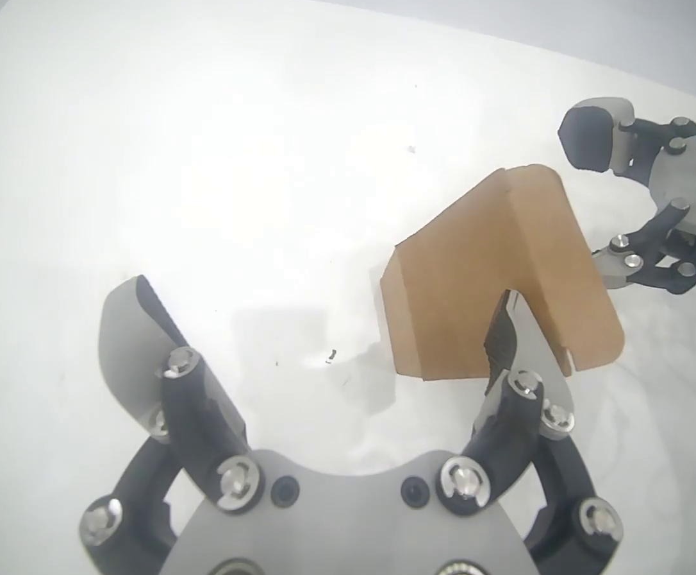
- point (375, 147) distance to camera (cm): 29.1
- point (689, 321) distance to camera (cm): 26.7
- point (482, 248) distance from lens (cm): 13.7
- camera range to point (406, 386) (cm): 24.2
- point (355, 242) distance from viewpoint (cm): 26.8
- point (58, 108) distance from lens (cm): 28.2
